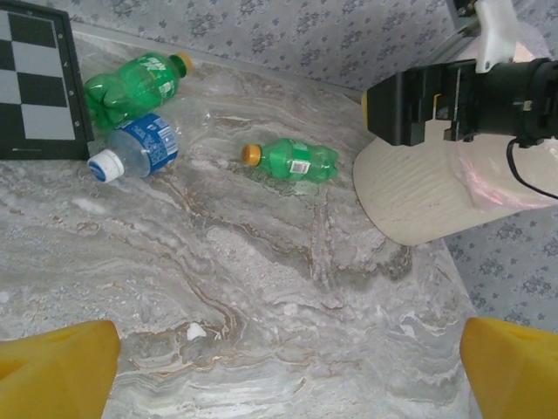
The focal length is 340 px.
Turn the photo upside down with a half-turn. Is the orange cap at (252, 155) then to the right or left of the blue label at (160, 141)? left
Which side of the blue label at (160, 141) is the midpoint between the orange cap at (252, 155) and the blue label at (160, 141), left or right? right
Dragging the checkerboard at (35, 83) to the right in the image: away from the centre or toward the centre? toward the centre
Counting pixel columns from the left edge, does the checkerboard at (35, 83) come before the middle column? yes
